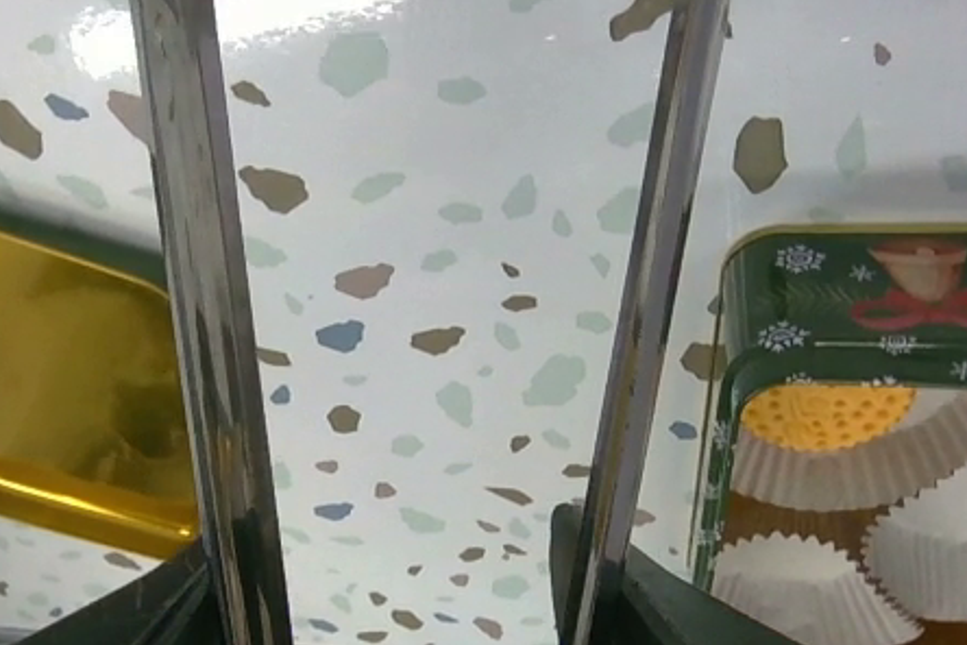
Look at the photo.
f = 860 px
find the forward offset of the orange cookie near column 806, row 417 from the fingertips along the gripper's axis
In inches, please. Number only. 2.9
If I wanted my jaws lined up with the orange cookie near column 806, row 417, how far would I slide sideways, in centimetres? 11.1 to the right
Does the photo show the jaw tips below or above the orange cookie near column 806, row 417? below
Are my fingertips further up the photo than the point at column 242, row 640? yes
